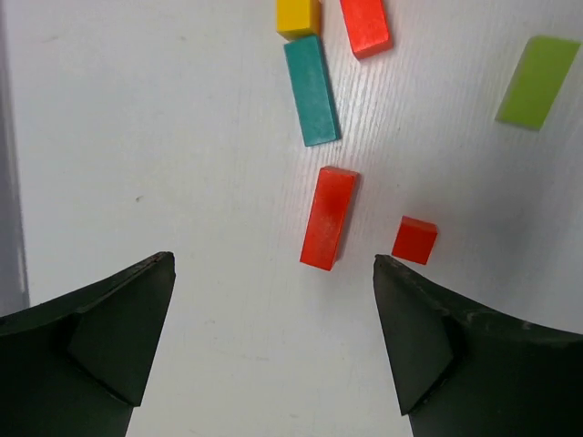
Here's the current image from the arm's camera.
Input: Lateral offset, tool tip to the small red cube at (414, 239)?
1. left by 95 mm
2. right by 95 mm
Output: 2. right by 95 mm
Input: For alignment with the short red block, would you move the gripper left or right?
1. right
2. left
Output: 1. right
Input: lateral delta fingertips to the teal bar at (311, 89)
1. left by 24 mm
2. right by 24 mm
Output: 2. right by 24 mm
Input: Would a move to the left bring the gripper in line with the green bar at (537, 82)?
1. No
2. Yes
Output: 1. No
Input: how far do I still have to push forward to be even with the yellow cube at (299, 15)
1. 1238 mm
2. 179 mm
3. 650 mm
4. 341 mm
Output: 2. 179 mm
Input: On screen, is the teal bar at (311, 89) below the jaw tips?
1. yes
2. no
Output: 2. no
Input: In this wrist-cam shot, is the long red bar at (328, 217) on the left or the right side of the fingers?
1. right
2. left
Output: 1. right
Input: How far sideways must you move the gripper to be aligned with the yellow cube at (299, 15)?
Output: right by 14 mm
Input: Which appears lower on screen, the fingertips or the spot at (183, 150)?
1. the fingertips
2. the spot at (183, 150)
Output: 1. the fingertips
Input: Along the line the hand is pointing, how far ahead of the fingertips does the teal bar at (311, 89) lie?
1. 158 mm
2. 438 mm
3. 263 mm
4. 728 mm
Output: 1. 158 mm
